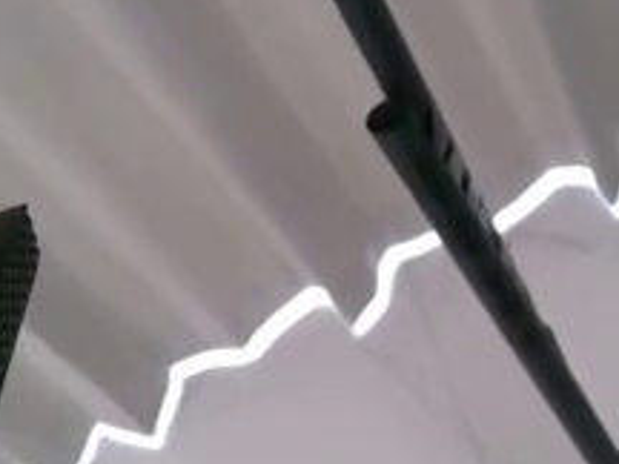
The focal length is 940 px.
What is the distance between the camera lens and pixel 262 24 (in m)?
1.105

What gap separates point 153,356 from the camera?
1.375m

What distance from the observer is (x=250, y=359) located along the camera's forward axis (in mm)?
1445

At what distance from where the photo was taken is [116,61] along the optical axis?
108.8 centimetres

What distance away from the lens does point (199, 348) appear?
4.559 feet

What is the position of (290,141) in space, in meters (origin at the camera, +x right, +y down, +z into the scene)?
(-0.023, -0.116, 1.212)

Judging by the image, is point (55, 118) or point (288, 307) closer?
point (55, 118)

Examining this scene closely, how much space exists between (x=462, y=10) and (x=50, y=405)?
0.816 meters

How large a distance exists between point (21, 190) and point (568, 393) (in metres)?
0.779

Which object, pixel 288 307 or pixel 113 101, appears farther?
pixel 288 307

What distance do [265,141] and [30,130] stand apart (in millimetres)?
293

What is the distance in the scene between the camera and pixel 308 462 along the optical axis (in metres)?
1.270

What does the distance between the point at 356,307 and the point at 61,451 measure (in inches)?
20.24

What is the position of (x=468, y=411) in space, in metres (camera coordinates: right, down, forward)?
(0.211, 0.239, 1.210)

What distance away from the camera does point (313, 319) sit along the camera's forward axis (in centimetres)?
140.3

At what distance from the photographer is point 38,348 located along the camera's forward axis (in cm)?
130.4

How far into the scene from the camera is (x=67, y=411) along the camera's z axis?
4.541 ft

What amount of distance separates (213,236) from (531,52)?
0.487 metres

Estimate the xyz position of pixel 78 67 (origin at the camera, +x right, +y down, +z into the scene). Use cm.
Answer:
(-26.9, -19.1, 108.3)

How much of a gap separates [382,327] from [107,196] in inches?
17.94
